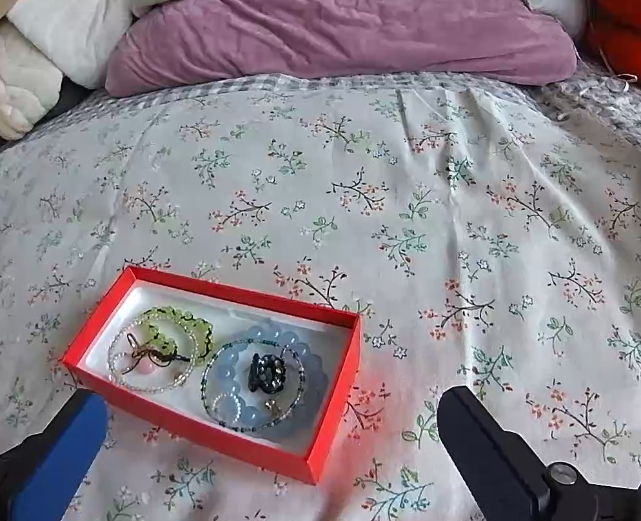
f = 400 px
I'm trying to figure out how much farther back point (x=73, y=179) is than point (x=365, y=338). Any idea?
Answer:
Point (x=73, y=179) is farther by 148 millimeters.
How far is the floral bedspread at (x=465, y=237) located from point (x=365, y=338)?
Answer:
Straight line: 127 millimeters.
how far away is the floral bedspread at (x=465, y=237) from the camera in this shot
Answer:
Roughly 324 millimeters.
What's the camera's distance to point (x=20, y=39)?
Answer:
It's 505 millimeters away.
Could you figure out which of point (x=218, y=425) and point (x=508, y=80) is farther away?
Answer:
I'd go with point (x=508, y=80).
